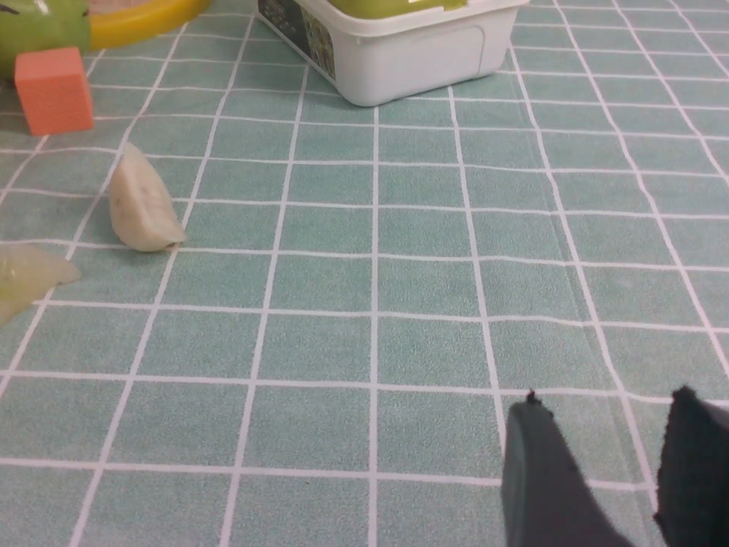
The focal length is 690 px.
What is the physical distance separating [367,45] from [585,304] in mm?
198

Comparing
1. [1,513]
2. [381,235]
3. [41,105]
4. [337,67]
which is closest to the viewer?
[1,513]

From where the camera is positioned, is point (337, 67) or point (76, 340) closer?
point (76, 340)

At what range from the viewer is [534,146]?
1.349ft

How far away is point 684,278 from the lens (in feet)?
1.074

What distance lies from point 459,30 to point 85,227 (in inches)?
9.89

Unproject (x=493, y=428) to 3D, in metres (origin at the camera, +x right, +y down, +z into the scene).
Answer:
(0.048, 0.058, 0.259)

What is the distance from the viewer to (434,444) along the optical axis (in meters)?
0.252

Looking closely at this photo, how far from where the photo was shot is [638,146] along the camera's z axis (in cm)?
41.5

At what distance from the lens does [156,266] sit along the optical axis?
320 mm

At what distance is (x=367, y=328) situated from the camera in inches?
11.60

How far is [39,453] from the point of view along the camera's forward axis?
9.54 inches

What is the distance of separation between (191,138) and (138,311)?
0.469 ft

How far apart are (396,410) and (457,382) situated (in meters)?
0.029

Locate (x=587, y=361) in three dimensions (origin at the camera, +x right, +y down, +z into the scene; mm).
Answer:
(91, 36, 286)

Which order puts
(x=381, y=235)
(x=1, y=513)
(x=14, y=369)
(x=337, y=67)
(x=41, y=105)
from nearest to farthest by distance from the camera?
(x=1, y=513)
(x=14, y=369)
(x=381, y=235)
(x=41, y=105)
(x=337, y=67)

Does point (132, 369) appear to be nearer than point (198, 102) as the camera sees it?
Yes

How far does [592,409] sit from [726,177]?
0.652 ft

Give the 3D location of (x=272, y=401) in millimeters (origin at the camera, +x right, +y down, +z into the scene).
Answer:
(-35, 49, 264)

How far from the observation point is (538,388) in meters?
0.274

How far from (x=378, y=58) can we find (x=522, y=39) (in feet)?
0.534

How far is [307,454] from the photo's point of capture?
0.808 ft

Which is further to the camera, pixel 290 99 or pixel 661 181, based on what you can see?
pixel 290 99
